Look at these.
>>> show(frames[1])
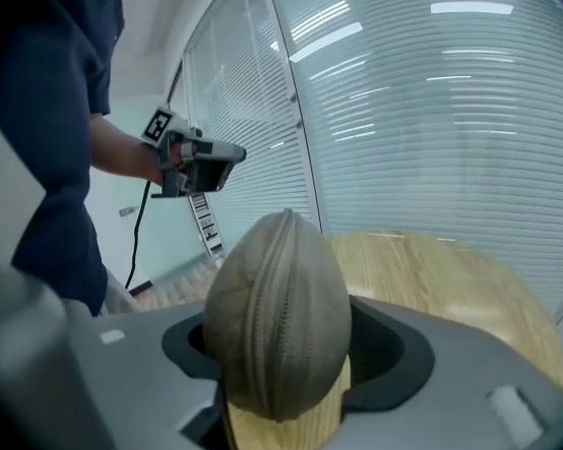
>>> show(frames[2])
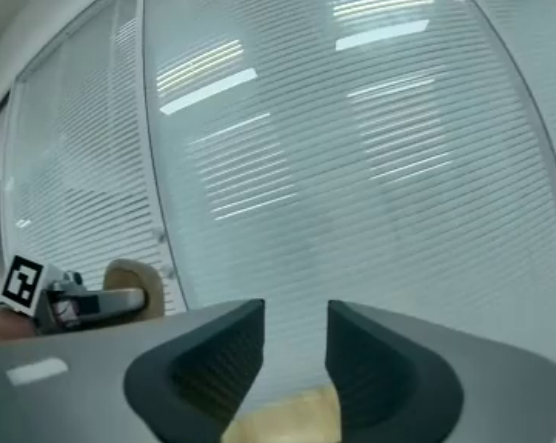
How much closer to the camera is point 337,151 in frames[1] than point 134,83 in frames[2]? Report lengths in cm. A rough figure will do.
19cm
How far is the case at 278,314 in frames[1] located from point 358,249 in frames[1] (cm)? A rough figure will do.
42cm
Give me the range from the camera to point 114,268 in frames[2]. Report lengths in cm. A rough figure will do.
26cm
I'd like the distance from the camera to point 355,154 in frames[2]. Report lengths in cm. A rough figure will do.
52cm
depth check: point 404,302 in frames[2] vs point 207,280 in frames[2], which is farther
point 207,280 in frames[2]
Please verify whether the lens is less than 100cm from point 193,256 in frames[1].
no
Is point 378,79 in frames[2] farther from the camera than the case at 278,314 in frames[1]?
yes
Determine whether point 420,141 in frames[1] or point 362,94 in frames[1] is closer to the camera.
point 420,141 in frames[1]
